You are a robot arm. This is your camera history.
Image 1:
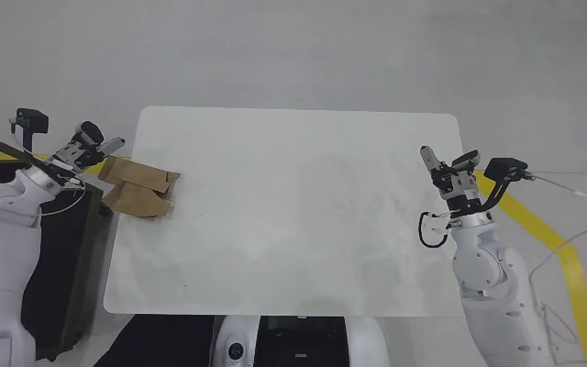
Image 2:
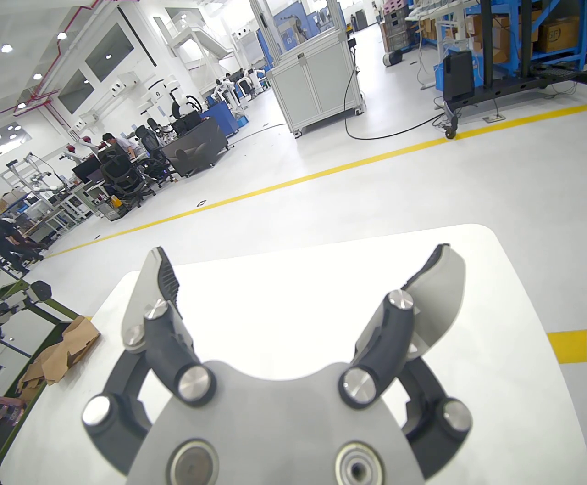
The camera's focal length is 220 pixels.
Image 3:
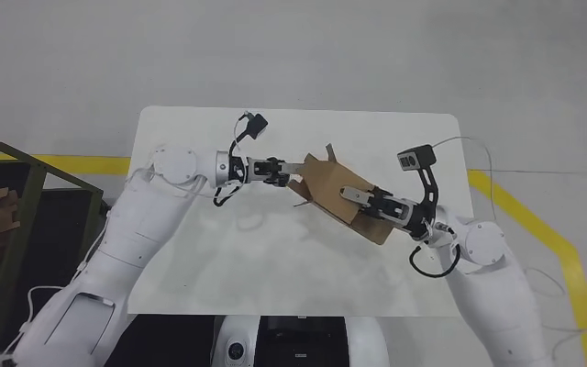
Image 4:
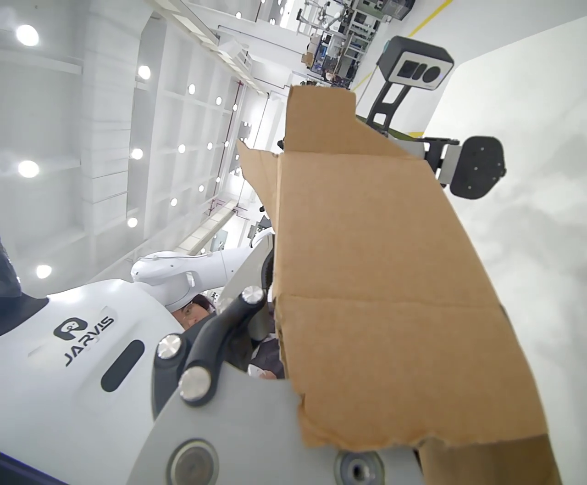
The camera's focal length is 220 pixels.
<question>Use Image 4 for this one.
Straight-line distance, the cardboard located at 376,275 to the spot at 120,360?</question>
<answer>34.6 centimeters</answer>
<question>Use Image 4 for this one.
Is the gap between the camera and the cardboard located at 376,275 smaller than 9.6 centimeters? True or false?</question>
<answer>true</answer>
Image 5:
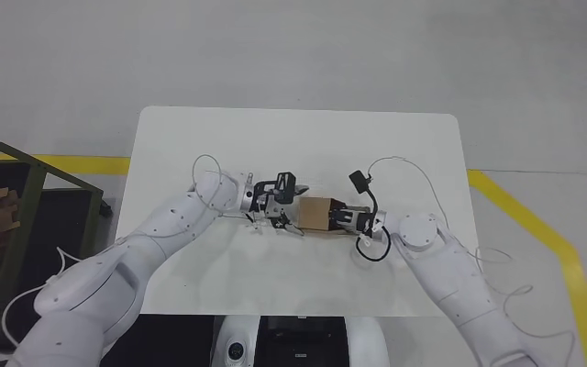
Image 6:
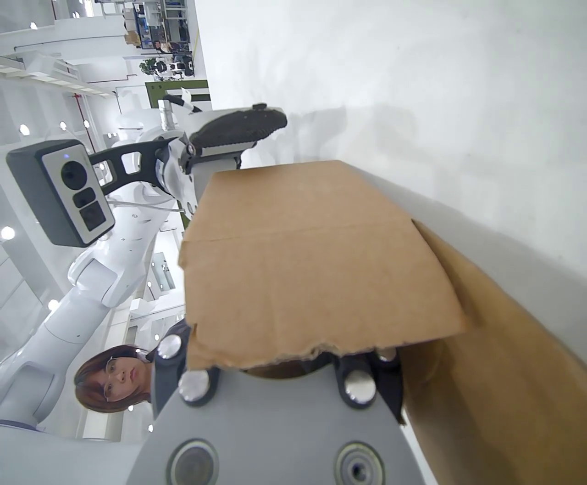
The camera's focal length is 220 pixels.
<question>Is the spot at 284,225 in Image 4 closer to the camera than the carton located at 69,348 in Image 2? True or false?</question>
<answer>true</answer>
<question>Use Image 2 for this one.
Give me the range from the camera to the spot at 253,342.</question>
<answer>36.8 centimeters</answer>
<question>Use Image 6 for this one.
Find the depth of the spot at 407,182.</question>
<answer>9.1 centimeters</answer>
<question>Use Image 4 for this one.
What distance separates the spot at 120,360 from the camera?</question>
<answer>26.6 centimeters</answer>
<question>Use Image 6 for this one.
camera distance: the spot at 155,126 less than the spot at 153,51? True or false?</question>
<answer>true</answer>
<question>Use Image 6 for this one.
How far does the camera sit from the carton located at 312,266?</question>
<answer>6.5 centimeters</answer>
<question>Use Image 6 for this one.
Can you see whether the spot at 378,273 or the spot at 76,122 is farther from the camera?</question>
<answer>the spot at 76,122</answer>
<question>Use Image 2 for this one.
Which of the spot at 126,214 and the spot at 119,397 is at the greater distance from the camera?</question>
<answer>the spot at 126,214</answer>
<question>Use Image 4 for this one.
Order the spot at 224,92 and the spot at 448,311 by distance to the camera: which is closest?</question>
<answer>the spot at 448,311</answer>
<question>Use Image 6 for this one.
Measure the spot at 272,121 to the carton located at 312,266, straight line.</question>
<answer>9.9 centimeters</answer>
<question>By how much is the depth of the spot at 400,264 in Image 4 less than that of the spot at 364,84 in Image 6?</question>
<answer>2.2 centimeters</answer>
